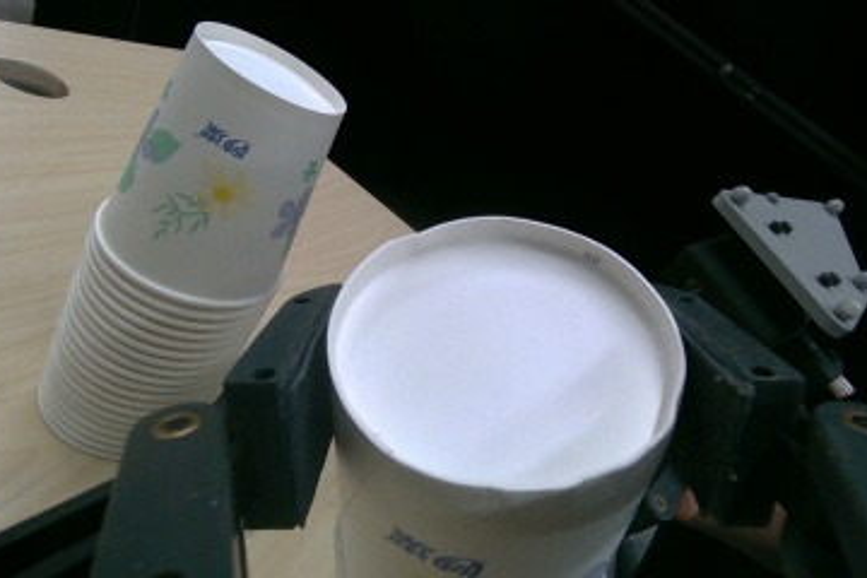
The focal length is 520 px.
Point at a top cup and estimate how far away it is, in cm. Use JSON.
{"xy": [198, 222], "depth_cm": 17.1}
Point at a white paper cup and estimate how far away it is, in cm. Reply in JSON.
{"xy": [506, 364], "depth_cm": 8.2}
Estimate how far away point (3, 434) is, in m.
0.21
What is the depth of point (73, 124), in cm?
39.1
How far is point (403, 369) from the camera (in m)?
0.08
